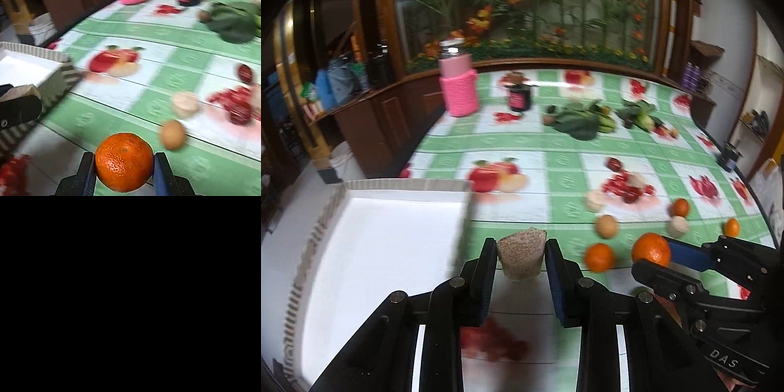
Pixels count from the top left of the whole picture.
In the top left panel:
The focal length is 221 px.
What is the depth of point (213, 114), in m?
0.214
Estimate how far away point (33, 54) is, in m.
0.340
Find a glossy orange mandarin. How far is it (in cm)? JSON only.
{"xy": [125, 166], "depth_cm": 10.5}
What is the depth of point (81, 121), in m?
0.251
